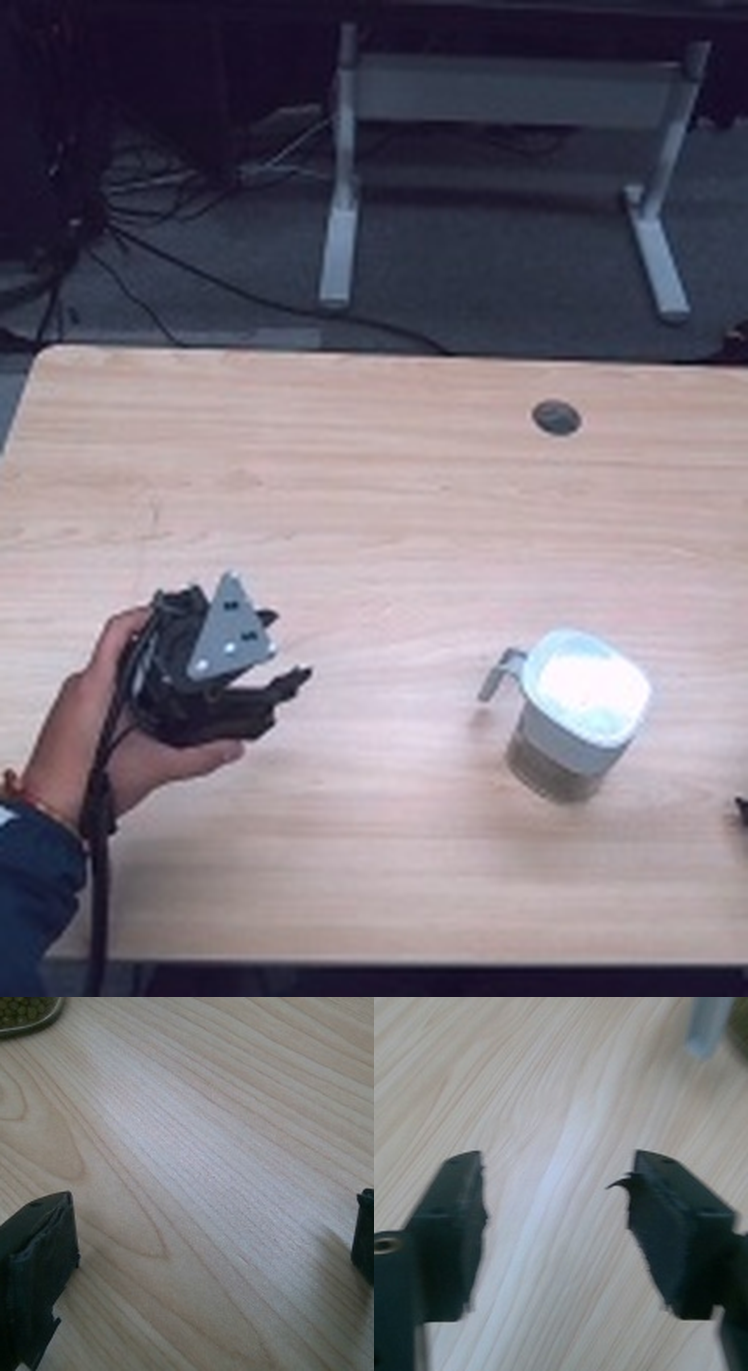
Is the distance from the camera to the point at (471, 1316) greater than the distance to the point at (406, 1179)? (yes/no) Answer: No
Guess how far the point at (622, 1289) is from the lens. I need it in inches. Answer: 7.3
What's the range from the camera to the point at (622, 1134) (inches)? Answer: 9.2
How far would I have to move to get from the point at (567, 1230) to the point at (406, 1179) in a straight line (inches)? Answer: 4.5
Depth to the point at (567, 1230), please. I need it in inches. Answer: 8.1
Taking 5.9 in as the threshold, is the point at (742, 1010) beyond it from the camera? (yes/no) Answer: Yes
